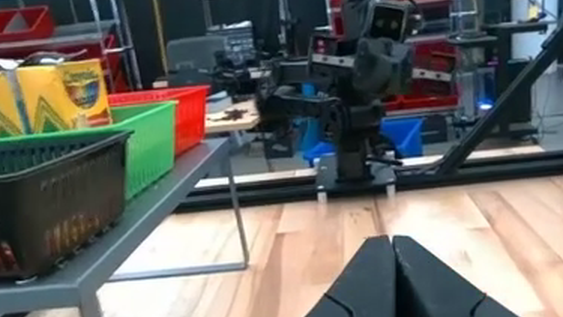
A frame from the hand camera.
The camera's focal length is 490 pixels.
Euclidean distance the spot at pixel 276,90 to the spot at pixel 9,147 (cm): 58
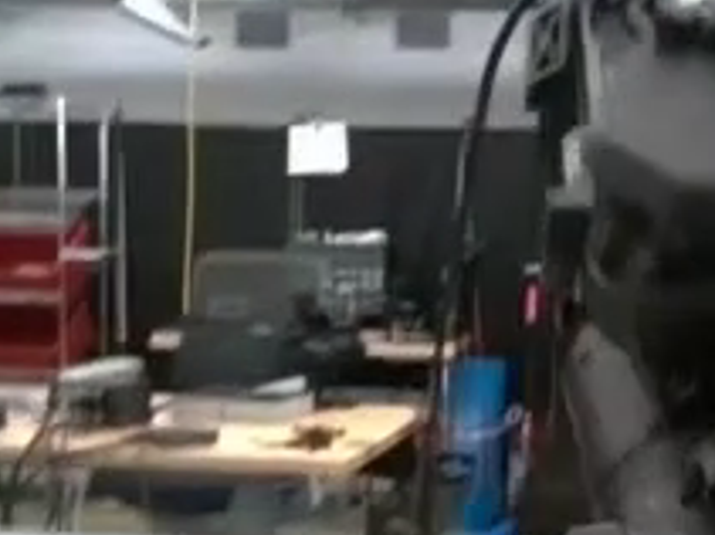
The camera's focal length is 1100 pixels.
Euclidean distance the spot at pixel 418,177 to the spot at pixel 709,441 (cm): 464
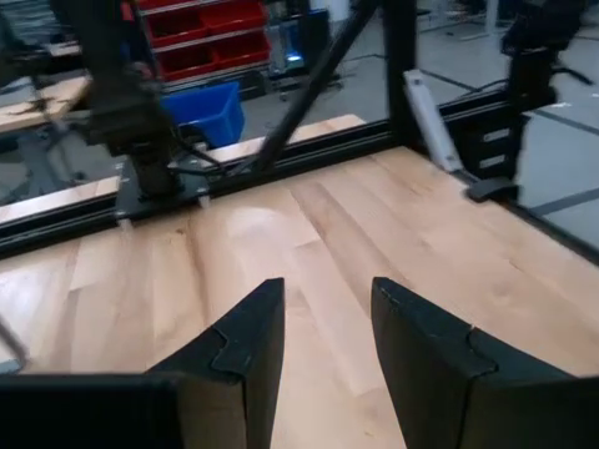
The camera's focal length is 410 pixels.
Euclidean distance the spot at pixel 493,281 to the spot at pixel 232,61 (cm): 400
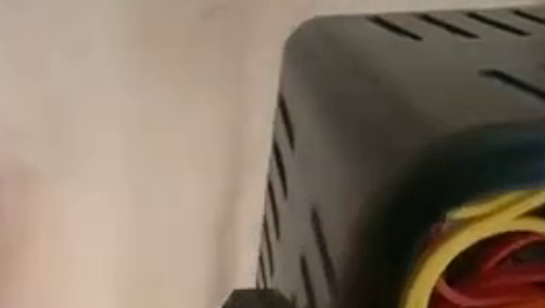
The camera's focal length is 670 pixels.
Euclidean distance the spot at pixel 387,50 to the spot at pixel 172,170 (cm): 16
